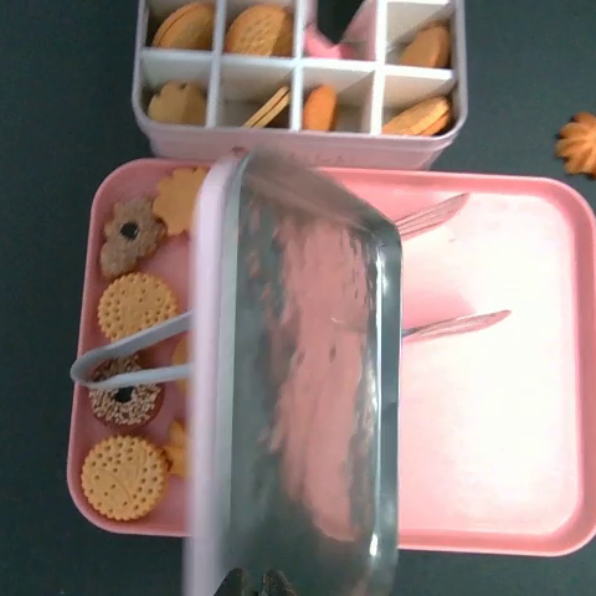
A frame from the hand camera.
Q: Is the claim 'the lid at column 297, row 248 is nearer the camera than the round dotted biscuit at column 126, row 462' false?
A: no
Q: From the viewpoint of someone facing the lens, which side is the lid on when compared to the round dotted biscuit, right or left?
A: left
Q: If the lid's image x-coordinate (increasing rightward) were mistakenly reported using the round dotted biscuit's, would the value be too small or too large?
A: too small
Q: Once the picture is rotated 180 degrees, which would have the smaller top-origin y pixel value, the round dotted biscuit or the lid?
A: the round dotted biscuit
